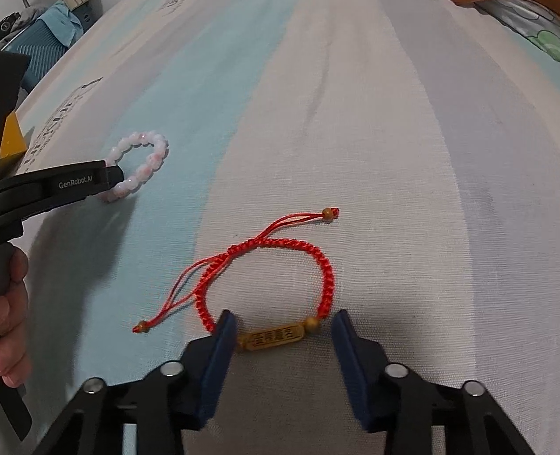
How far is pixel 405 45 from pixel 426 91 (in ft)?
0.369

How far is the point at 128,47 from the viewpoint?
41.4 cm

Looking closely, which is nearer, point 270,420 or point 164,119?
point 270,420

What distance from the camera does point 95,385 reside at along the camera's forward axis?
5.9 cm

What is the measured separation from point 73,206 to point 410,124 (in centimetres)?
28.4

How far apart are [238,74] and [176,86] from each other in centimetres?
7.1

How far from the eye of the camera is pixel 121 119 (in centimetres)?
24.4

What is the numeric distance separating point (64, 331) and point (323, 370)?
0.179 metres

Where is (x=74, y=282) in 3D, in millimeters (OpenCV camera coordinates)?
(-151, 36, 155)

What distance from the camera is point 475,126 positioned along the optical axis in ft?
0.541

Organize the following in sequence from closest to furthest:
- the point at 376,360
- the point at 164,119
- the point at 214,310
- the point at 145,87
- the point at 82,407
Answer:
the point at 82,407, the point at 376,360, the point at 214,310, the point at 164,119, the point at 145,87

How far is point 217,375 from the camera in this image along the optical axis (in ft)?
0.263

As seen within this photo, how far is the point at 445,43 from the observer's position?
24.9 centimetres

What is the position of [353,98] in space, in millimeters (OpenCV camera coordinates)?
(57, -103, 193)

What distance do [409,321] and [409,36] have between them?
1.150ft

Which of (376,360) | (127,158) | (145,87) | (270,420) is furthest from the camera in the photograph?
(145,87)

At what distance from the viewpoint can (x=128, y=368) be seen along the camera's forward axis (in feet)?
0.401

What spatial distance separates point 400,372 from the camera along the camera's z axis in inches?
2.71

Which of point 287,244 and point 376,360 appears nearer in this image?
point 376,360

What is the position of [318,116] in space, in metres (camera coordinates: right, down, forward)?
(0.027, -0.082, 0.186)

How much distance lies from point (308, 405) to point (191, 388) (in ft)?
0.198

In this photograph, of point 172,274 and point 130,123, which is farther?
point 130,123

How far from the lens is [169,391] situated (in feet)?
0.210
